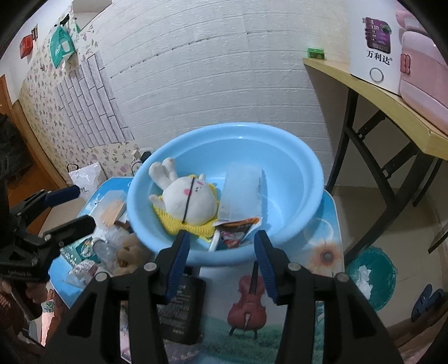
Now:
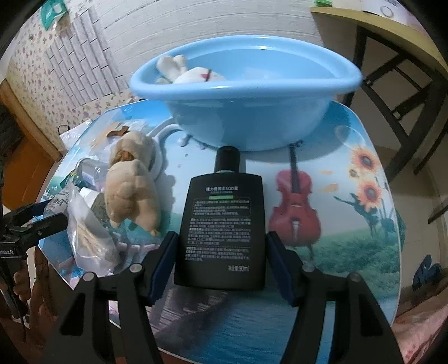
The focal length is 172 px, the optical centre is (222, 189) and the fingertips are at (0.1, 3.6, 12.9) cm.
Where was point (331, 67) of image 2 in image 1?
[303, 168]
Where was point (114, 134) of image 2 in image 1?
[120, 224]
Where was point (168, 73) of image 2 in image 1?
[158, 181]
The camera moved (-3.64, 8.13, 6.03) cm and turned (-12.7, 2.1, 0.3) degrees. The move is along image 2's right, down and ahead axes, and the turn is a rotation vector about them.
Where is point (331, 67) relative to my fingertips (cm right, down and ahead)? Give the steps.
Same point in image 1: (303, 168)
Lens distortion: too large to triangulate
Depth by eye ≈ 14.2 cm
Right of the camera ≈ 13.7 cm
Down from the camera ≈ -15.3 cm
Offset = (right, down, depth) - fingertips = (13.7, -15.3, 14.2) - (0.1, 3.6, 12.9) = (13.6, -18.9, 1.3) cm
Between the fingers? no
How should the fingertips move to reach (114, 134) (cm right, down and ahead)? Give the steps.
Same point in image 1: (120, 224)
Lens distortion: too large to triangulate
Depth by eye ≈ 19.2 cm
Right of the camera ≈ -14.7 cm
Down from the camera ≈ -7.5 cm
Offset = (right, down, depth) - fingertips = (-14.7, -7.5, 19.2) - (0.1, 3.6, 12.9) = (-14.8, -11.1, 6.3) cm
Between the fingers? no
